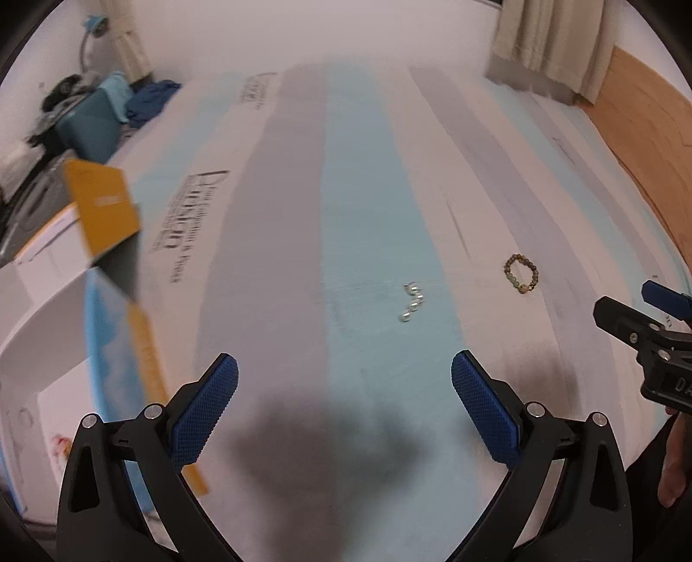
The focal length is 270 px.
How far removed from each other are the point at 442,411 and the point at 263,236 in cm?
30.3

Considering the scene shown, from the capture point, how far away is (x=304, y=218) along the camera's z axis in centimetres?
36.2

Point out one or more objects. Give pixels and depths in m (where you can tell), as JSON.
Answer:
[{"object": "striped cloth", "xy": [268, 242], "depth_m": 0.339}, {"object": "white box", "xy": [39, 298]}, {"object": "yellow-orange card", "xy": [104, 208]}]

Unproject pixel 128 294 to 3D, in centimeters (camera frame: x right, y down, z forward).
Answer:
(-31.1, 1.5, 29.2)

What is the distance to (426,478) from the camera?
197mm

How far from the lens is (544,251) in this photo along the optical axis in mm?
339

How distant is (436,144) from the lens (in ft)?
1.620

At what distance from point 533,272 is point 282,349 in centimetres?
35.1

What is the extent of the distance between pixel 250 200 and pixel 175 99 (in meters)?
0.781

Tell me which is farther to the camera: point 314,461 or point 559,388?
point 559,388

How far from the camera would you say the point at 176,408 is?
0.066m

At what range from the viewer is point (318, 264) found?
0.320 meters

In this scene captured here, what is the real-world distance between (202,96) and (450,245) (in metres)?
0.920

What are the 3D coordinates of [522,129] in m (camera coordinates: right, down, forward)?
(0.565, -0.491, 0.591)

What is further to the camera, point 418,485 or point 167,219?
point 167,219

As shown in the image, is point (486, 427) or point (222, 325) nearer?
point (486, 427)

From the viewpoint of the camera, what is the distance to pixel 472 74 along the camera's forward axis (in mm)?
760

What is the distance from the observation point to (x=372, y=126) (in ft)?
1.716
